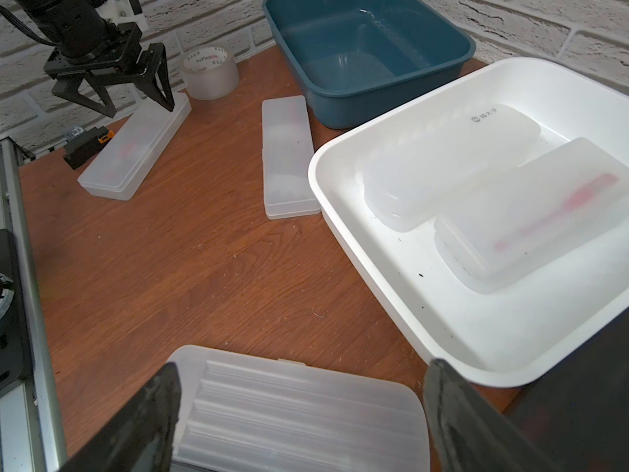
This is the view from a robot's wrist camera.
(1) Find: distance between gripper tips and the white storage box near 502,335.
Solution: 25.1 cm
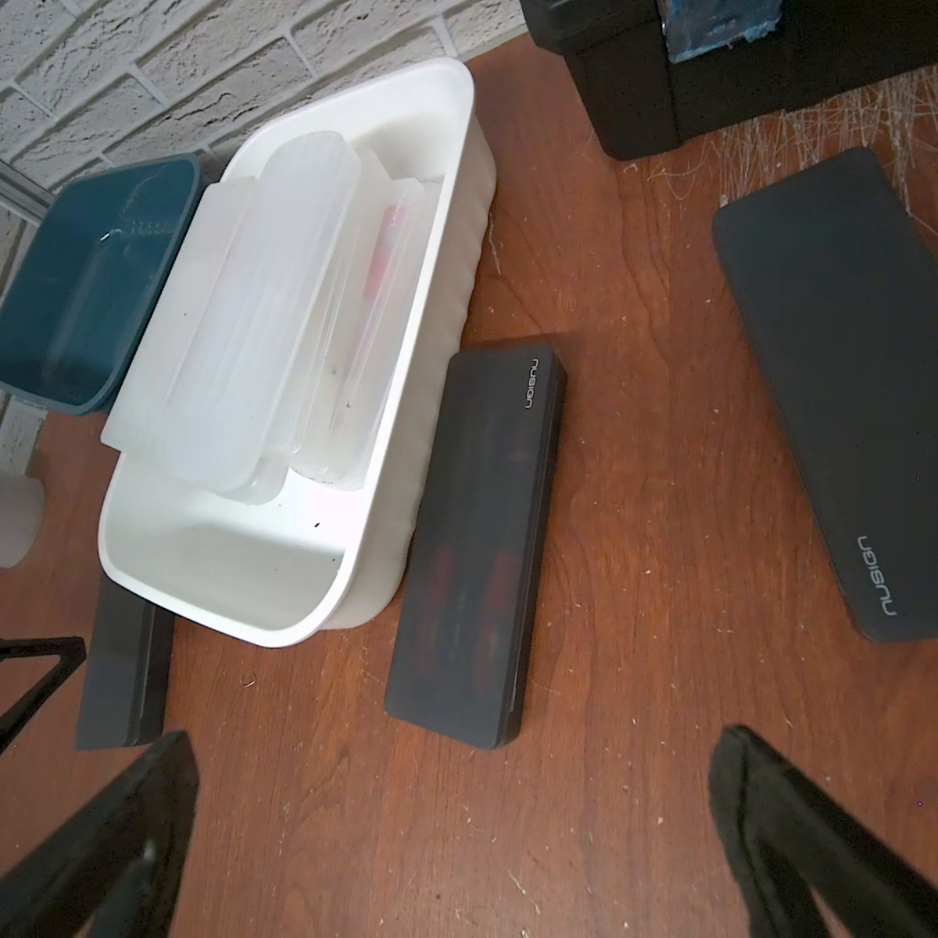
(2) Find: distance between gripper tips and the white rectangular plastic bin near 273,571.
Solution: 30.1 cm
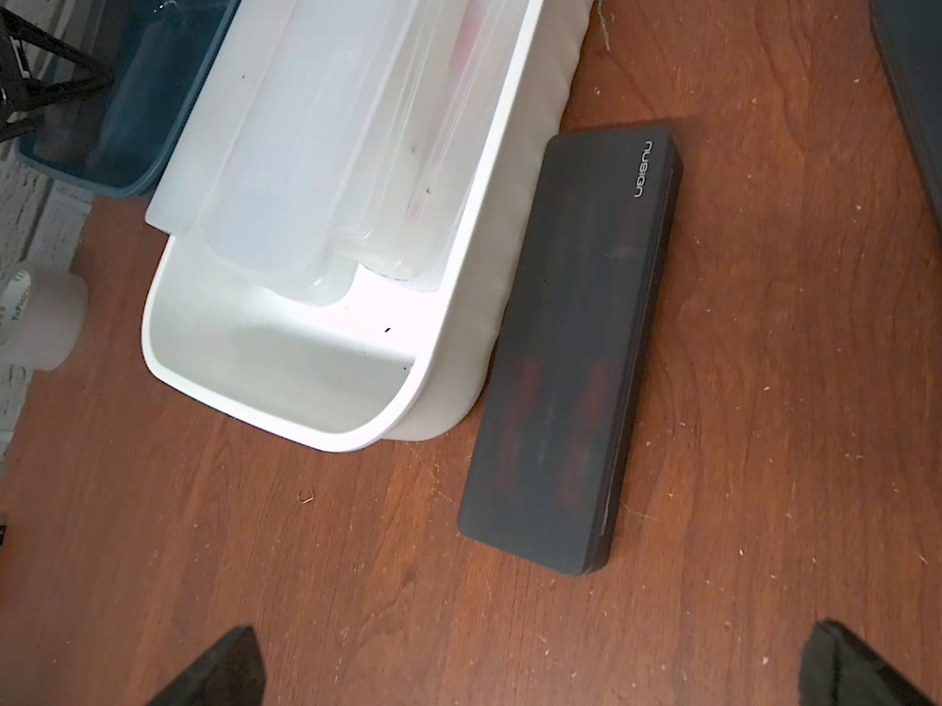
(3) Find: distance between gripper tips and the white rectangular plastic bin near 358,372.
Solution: 27.2 cm
